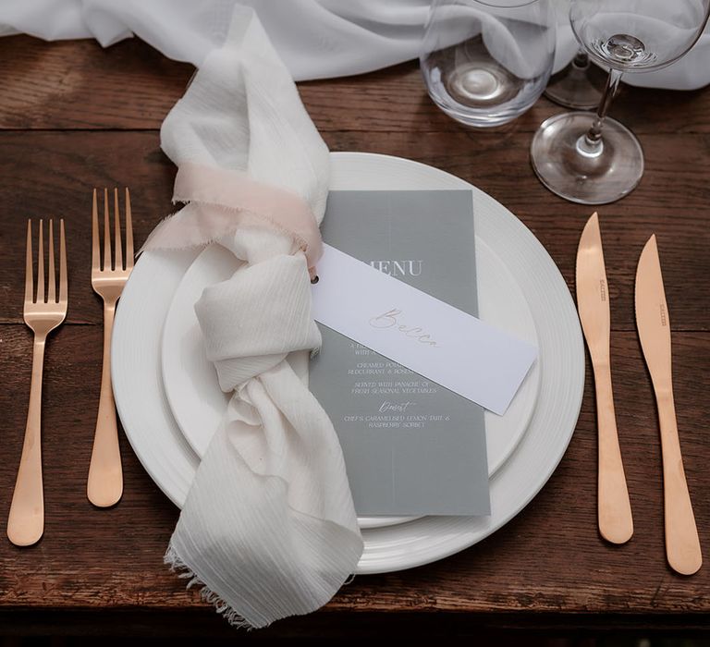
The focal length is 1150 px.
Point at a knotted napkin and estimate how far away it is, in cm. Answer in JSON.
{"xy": [255, 342], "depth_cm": 62.7}
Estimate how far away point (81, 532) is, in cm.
64.4
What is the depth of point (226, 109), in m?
0.73
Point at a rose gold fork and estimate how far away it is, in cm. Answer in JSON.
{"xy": [32, 442], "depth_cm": 66.2}
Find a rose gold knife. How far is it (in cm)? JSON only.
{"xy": [667, 412], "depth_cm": 67.8}
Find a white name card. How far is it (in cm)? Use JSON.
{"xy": [420, 332], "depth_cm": 67.4}
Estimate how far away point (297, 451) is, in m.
0.63
